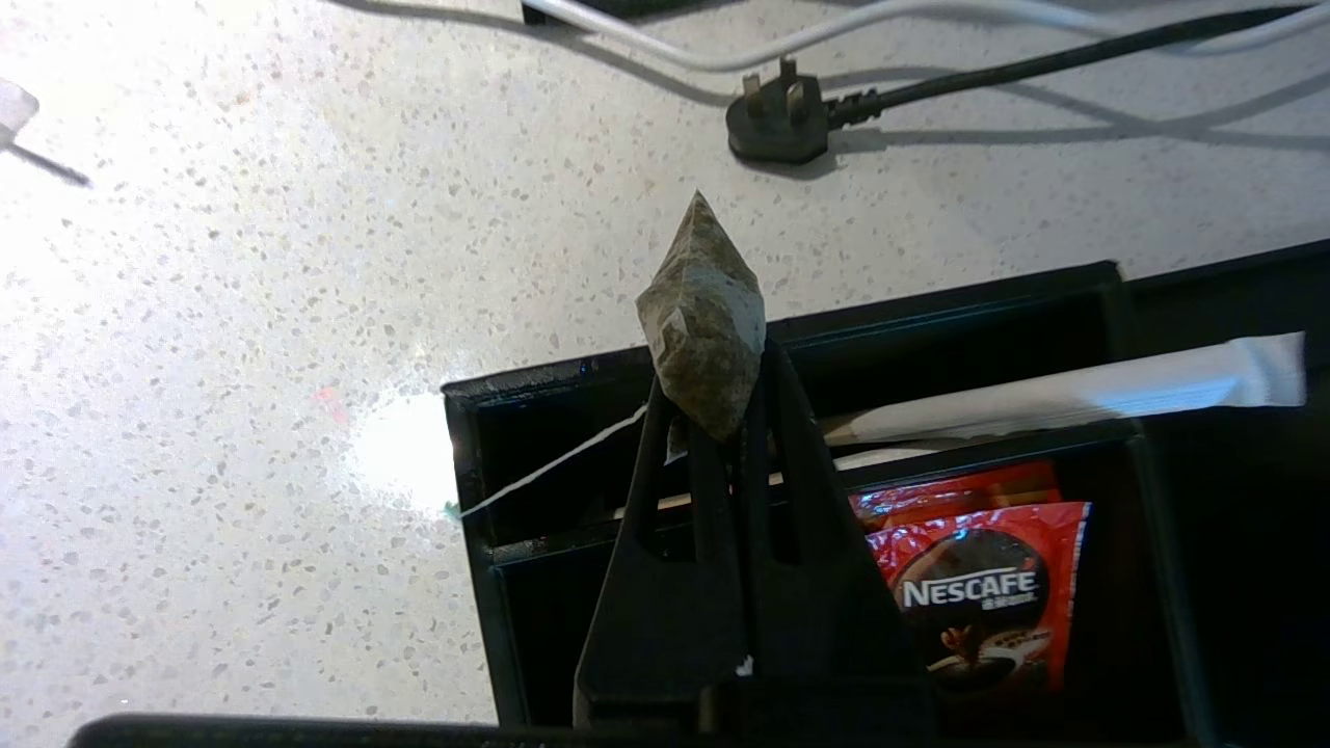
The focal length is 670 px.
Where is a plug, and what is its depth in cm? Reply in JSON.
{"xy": [777, 128], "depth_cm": 26.2}
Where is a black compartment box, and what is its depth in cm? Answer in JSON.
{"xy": [1060, 320], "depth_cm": 16.7}
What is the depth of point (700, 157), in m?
0.28
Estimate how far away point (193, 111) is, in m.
0.27
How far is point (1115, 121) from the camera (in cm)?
28.3
